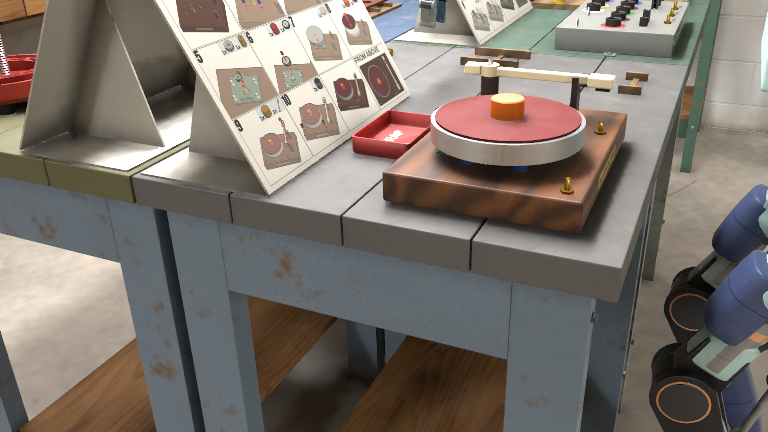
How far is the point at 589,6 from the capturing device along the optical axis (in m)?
1.543

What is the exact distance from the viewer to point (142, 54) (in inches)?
43.45

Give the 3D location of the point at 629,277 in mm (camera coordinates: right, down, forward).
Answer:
(489, 122, 1440)

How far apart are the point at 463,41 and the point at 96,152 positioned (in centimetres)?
81.5

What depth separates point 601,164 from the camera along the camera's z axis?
804 millimetres

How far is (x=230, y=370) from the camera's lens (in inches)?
41.38

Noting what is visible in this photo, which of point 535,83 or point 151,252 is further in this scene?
point 535,83

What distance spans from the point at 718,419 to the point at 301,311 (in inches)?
38.64

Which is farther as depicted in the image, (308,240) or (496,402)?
(496,402)

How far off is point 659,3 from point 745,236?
2.000 ft

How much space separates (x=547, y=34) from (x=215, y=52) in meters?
0.936

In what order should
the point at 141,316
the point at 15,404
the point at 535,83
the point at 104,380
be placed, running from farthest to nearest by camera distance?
the point at 104,380 → the point at 15,404 → the point at 535,83 → the point at 141,316

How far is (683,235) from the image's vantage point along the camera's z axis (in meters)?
2.529

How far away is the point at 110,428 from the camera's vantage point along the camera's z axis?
4.666 ft

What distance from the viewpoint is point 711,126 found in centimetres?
349.9

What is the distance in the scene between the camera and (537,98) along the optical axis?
877mm

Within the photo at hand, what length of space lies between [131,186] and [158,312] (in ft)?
0.759

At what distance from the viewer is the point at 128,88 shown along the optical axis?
97.4 cm

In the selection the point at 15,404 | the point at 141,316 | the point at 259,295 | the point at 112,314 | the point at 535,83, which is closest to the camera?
the point at 259,295

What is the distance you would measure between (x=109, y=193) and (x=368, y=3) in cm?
105.8

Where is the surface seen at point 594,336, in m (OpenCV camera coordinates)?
(0.445, 0.255, 1.530)

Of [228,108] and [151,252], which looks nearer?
[228,108]

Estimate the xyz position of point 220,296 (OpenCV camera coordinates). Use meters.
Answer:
(-0.225, 0.111, 0.994)
